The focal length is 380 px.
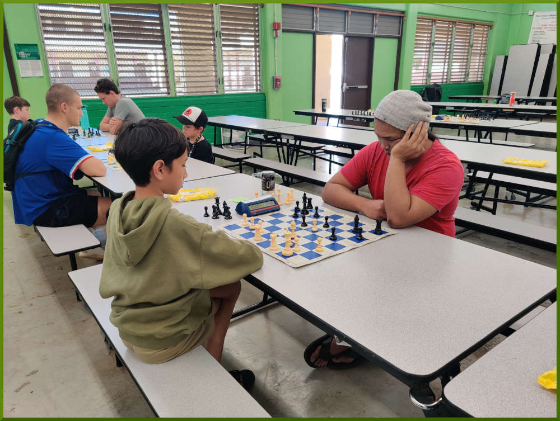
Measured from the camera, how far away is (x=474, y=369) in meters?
0.87

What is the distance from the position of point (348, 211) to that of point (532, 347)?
41.5 inches

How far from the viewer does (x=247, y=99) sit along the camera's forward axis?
8.20m

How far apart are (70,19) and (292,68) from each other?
4448mm

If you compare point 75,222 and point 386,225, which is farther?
point 75,222

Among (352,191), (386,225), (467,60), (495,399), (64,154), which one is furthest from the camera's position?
(467,60)

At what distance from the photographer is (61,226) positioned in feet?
8.75

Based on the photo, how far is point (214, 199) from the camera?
7.07 feet

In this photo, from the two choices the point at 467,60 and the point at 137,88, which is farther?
the point at 467,60

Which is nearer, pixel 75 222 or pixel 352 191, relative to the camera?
pixel 352 191

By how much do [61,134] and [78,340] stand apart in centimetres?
137

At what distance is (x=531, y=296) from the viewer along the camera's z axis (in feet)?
3.72

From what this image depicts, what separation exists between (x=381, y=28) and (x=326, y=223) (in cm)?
970

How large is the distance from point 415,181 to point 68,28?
6650 mm

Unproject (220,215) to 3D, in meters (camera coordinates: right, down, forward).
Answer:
(-0.29, 0.02, 1.85)

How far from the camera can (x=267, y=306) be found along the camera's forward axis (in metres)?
2.51

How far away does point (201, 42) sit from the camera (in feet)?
24.3

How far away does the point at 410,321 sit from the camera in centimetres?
103

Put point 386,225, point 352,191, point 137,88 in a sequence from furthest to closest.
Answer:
point 137,88 → point 352,191 → point 386,225

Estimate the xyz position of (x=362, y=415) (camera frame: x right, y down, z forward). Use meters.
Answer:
(0.37, 0.92, 1.68)

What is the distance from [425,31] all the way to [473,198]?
9.03 m

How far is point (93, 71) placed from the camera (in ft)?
21.4

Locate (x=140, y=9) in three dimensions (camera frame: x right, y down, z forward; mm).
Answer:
(-2472, -3567, 6660)
